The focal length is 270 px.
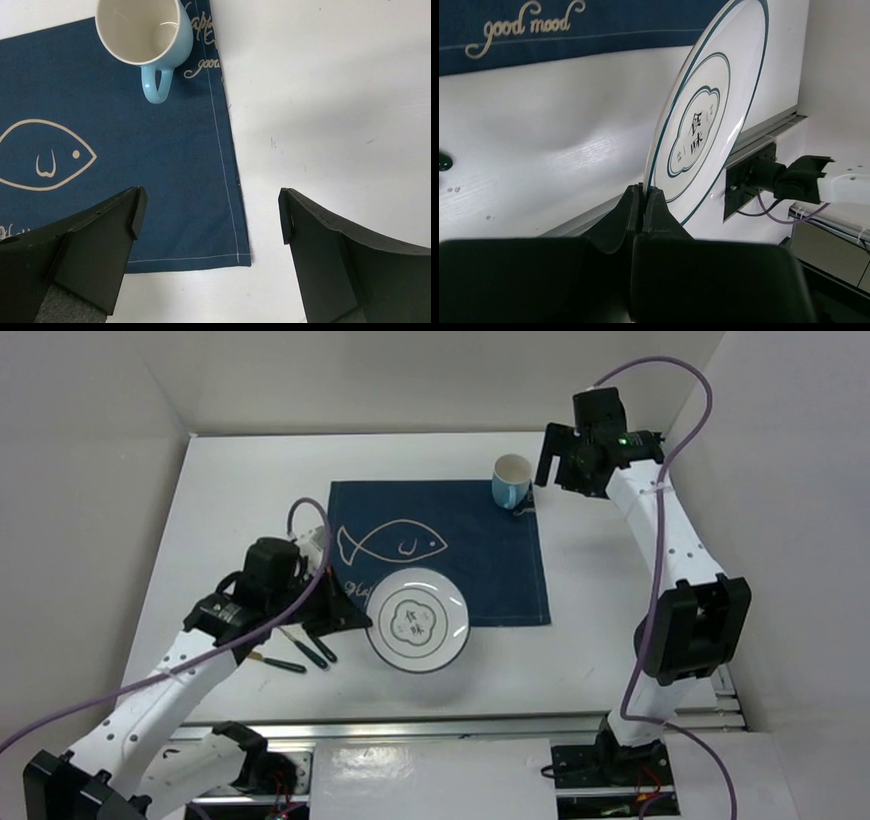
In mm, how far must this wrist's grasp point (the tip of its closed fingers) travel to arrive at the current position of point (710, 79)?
94

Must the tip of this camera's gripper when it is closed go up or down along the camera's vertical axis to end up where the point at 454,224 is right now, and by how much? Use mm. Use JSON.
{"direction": "down", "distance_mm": 38}

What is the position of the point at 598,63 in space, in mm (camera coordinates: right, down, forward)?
(-60, -109, 285)

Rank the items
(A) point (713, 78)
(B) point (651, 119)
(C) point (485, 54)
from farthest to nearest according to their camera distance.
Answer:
(B) point (651, 119), (C) point (485, 54), (A) point (713, 78)

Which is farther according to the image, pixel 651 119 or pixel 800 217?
pixel 800 217

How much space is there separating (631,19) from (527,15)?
4.44 inches

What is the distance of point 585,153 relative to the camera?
30.1 centimetres

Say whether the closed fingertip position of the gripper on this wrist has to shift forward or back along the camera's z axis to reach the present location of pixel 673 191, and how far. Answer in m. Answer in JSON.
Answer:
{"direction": "forward", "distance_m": 0.064}

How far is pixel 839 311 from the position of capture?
2.50 meters

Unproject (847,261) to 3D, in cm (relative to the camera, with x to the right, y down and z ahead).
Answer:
(200.3, 101.3, 271.6)

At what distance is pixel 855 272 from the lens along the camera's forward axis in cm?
265.1

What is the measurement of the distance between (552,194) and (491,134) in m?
0.09

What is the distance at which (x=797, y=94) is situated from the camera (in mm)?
656

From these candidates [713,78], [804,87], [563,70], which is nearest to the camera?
[713,78]

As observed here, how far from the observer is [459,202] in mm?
231

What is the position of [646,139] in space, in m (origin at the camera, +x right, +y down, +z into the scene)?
(-0.011, -0.033, 0.359)

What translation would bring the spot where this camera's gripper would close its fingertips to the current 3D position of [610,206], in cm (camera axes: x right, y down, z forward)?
(-5.2, 3.9, 19.9)

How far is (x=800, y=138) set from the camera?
71.7 cm

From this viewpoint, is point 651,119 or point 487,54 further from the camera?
point 651,119

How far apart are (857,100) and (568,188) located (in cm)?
68.9

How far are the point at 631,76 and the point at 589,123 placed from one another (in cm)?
7.9

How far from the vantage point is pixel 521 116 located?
24.6 centimetres

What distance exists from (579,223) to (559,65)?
183 mm

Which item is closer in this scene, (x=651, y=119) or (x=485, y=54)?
(x=485, y=54)

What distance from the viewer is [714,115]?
21.8 centimetres

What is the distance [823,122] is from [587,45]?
2.198 ft

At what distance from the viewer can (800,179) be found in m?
0.47
